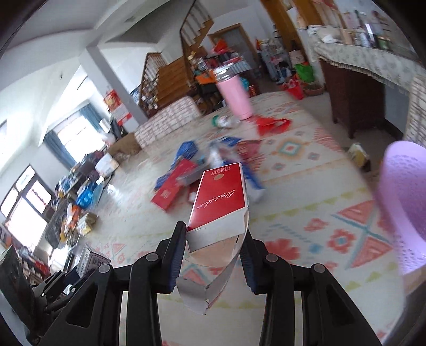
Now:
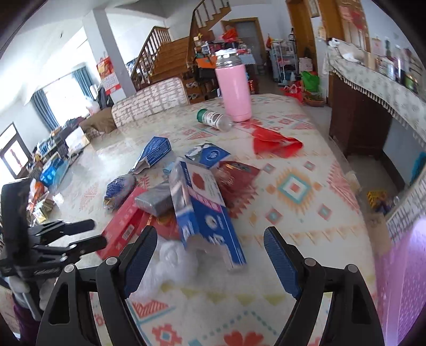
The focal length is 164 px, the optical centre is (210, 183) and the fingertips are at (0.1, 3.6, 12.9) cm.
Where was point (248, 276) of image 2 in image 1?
[269, 203]
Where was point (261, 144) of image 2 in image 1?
[263, 129]
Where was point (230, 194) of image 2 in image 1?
[247, 159]
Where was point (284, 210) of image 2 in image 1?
[285, 162]
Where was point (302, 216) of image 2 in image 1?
[298, 162]
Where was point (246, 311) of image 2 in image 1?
[273, 224]
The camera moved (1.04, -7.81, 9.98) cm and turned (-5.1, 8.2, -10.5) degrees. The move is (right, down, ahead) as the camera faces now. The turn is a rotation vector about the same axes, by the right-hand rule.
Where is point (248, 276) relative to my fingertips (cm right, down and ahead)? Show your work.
In image 1: (269, 203)
Lens distortion: too large to triangulate
Estimated depth ≈ 15.1 cm
Right of the camera ≈ 4.1 cm
Down from the camera ≈ 9.9 cm
Offset = (right, down, depth) − fingertips = (4.1, 9.9, 15.1) − (0.1, 3.6, 12.9) = (4.0, 6.3, 2.2) cm
Is that point where the fingertips would close? no
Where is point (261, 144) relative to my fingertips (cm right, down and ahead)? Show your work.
In image 1: (263, 129)
Lens distortion: too large to triangulate
Estimated depth ≈ 28.5 cm
Right of the camera ≈ 9.4 cm
Down from the camera ≈ -7.1 cm
Offset = (right, down, depth) − fingertips = (9.4, -7.1, 28.5) − (0.1, 3.6, 12.9) = (9.3, -10.7, 15.6) cm
Is that point where the fingertips would close? no
